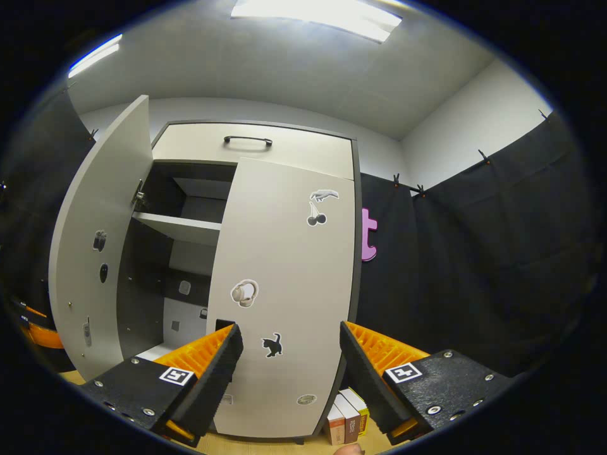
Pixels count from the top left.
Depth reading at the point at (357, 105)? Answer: 1.551 m
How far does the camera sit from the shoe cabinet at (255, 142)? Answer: 0.444 m
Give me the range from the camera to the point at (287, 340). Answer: 0.302 m
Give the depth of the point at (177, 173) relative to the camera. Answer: 0.445 m
